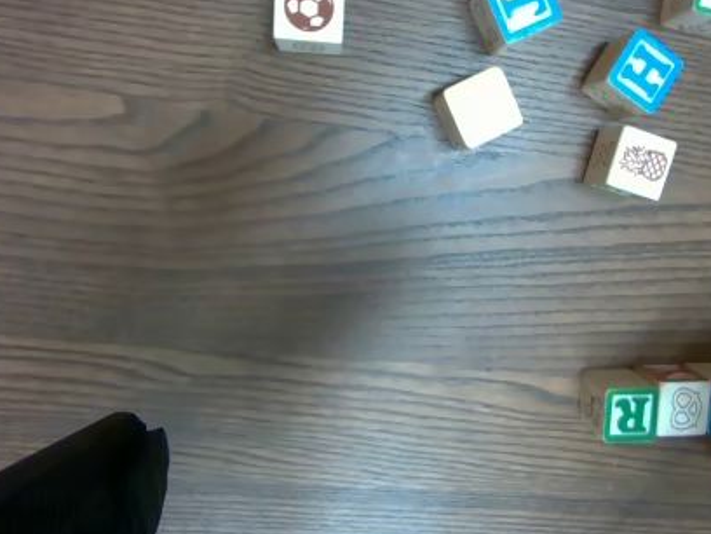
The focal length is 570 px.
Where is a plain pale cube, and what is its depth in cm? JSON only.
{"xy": [478, 107], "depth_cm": 26.4}
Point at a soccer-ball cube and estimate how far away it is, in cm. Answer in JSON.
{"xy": [309, 9], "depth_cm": 24.8}
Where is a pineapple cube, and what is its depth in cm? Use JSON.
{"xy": [631, 159], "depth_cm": 27.9}
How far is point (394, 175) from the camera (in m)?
0.294
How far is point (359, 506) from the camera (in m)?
0.315
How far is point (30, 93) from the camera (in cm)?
26.4
